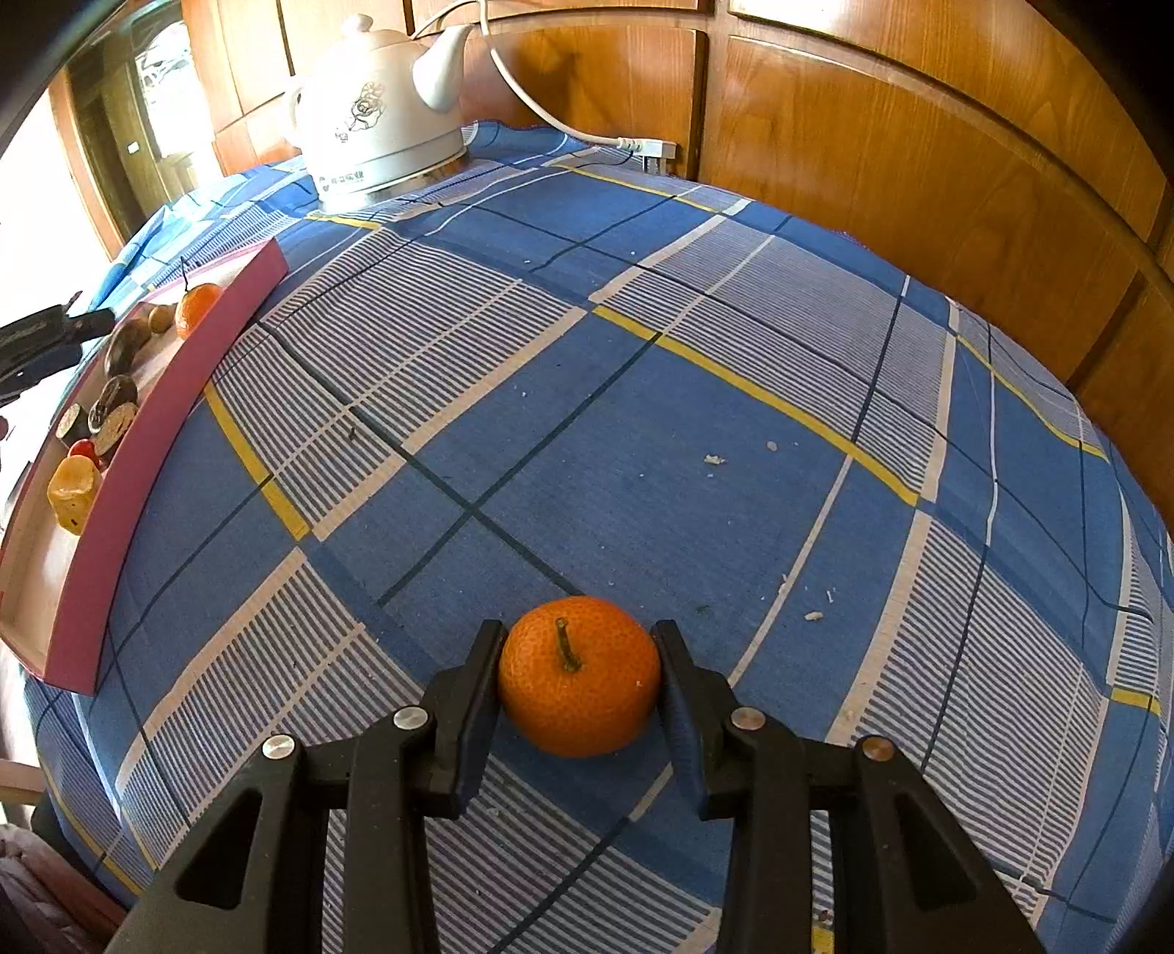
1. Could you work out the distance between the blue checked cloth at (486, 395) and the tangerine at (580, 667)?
11.5 centimetres
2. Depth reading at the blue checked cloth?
16.8 centimetres
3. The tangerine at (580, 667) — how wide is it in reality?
3.6 centimetres
